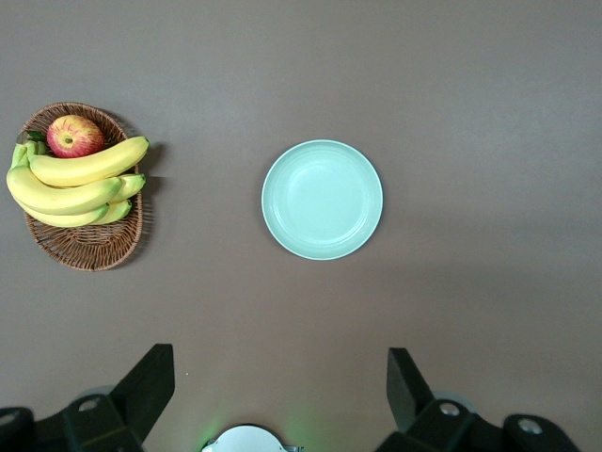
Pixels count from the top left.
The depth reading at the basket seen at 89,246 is 0.647 m.
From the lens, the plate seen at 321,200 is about 0.620 m away.
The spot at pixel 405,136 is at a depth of 0.598 m.
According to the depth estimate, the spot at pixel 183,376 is 0.701 m from the camera.
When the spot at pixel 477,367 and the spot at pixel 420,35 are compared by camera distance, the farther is the spot at pixel 477,367.
